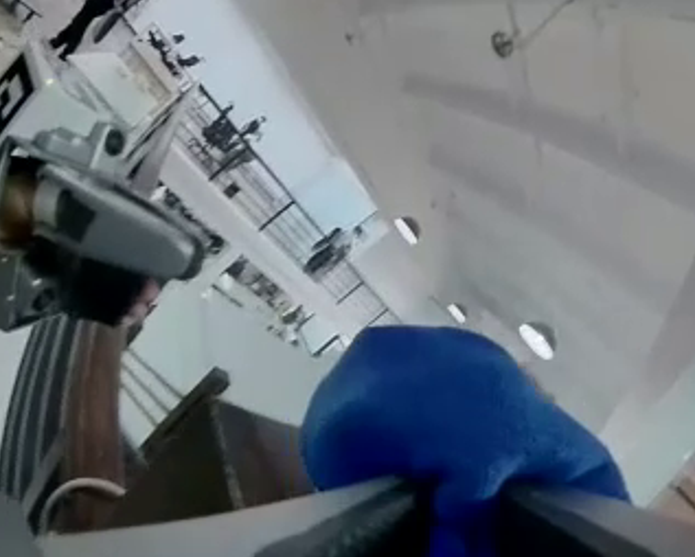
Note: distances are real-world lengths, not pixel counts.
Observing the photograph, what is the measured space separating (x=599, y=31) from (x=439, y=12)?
1.77 meters

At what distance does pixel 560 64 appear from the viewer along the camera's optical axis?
6.720ft

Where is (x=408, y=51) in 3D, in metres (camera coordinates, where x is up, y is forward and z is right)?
(2.834, 3.759, 0.578)

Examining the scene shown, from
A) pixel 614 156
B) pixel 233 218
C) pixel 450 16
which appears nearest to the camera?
pixel 614 156

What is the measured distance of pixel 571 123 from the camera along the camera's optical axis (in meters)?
2.31

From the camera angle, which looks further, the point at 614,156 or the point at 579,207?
the point at 579,207

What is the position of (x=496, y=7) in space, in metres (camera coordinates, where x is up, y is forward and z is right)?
(2.331, 2.218, 1.039)

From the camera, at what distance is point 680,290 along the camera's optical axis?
76.6 cm

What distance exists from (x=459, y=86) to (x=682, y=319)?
11.402ft

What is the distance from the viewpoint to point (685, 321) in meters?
0.80

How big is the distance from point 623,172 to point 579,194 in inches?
24.62

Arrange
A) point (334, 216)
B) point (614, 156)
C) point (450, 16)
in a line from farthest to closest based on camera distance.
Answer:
1. point (334, 216)
2. point (450, 16)
3. point (614, 156)

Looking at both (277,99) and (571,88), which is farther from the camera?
(277,99)

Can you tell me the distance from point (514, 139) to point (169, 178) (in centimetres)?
492.5

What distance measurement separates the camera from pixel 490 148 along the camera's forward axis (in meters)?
3.59

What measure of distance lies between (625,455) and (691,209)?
203.6cm

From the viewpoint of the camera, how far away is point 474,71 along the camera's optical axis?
2994 mm

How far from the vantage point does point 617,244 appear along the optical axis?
100.75 inches

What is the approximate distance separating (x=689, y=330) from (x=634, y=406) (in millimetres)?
1274

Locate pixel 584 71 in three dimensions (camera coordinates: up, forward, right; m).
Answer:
(1.667, 1.890, 1.637)

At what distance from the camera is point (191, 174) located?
5.25 m

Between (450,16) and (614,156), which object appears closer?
(614,156)

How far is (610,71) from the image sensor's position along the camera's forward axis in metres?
1.68
